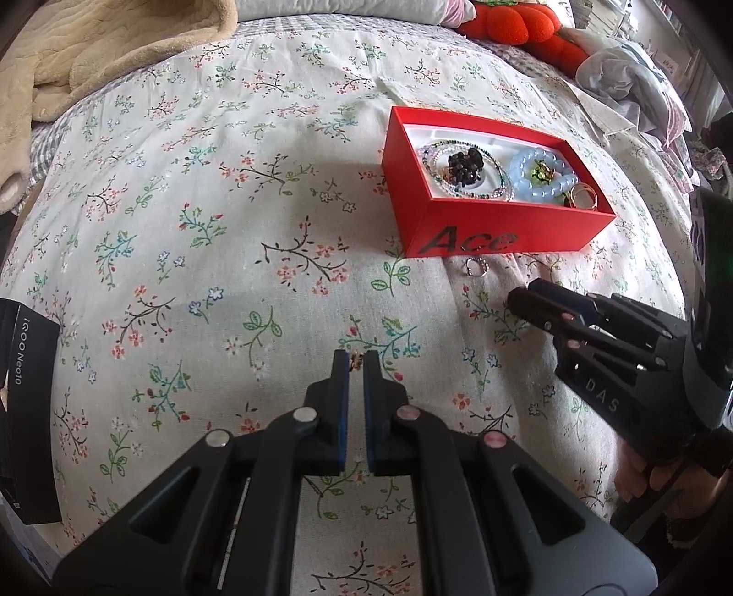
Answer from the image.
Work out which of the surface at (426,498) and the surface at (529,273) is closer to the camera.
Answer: surface at (426,498)
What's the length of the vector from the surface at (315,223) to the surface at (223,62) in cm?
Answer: 32.4
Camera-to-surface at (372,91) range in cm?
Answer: 29.5
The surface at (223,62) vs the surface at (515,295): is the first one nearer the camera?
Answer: No
